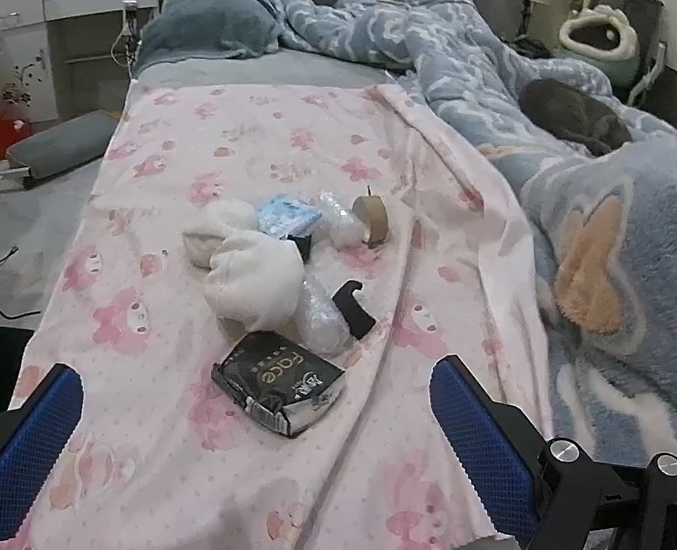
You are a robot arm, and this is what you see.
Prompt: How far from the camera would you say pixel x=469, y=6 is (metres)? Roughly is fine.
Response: 1.44 metres

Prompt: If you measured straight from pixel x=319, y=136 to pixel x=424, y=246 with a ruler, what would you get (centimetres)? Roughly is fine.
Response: 28 centimetres

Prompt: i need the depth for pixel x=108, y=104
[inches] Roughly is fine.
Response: 67 inches

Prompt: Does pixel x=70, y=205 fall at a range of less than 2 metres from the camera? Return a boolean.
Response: true

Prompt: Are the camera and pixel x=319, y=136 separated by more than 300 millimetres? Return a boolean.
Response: true

